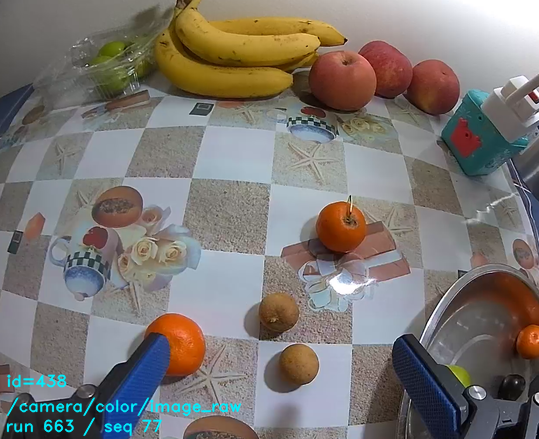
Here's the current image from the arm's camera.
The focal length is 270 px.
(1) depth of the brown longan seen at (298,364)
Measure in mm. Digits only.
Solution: 138
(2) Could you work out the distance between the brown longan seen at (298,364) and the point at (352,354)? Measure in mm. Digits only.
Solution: 49
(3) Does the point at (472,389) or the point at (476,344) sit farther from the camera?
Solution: point at (476,344)
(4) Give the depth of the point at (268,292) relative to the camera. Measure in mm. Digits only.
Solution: 180
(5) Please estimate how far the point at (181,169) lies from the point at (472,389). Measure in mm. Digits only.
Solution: 239
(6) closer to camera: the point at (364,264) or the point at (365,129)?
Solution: point at (364,264)
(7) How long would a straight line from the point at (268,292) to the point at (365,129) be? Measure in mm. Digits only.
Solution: 195
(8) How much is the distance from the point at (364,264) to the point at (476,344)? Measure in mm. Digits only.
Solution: 137
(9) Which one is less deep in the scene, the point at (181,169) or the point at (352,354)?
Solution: point at (352,354)
